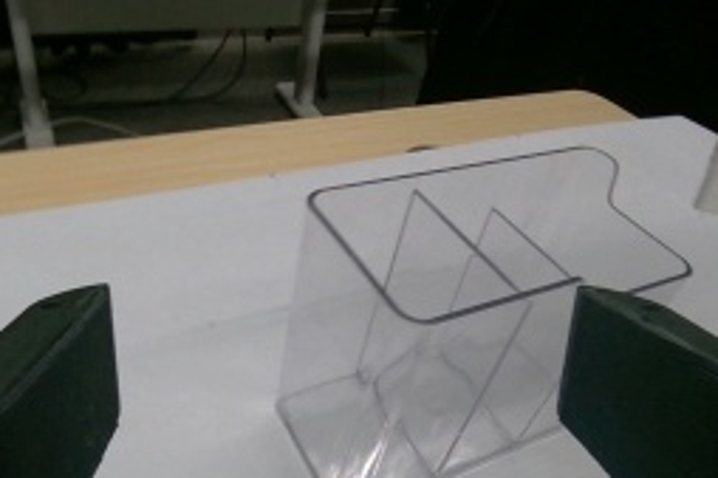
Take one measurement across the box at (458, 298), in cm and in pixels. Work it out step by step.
Real span ~ 14.7 cm
Edges: (281, 379), (634, 219)
Apparent span = sqrt((634 - 281)**2 + (379 - 219)**2) = 388 px
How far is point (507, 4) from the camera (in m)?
1.224
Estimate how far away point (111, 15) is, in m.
1.522
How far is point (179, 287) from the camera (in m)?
0.302
